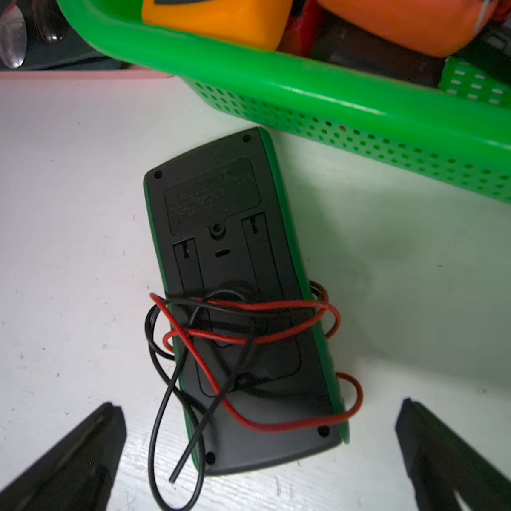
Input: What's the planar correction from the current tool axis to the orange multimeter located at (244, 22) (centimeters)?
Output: Left: 1 centimeter, up: 12 centimeters.
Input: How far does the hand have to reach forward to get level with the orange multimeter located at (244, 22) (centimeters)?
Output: 9 centimeters.
